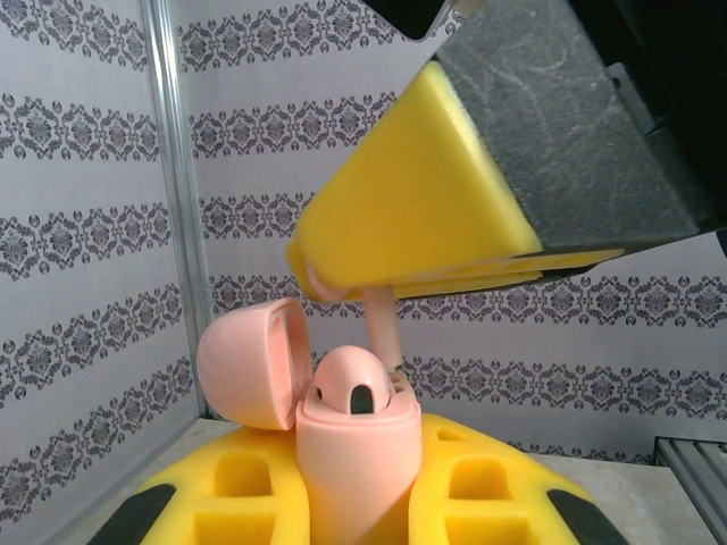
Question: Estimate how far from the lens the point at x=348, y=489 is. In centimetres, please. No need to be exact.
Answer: I'd say 6 cm.

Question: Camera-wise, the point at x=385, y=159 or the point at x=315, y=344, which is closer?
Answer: The nearer one is the point at x=385, y=159.

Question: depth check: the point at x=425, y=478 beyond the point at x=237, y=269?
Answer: no

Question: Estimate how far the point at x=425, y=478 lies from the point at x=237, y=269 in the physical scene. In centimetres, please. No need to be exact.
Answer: That's roughly 73 cm.

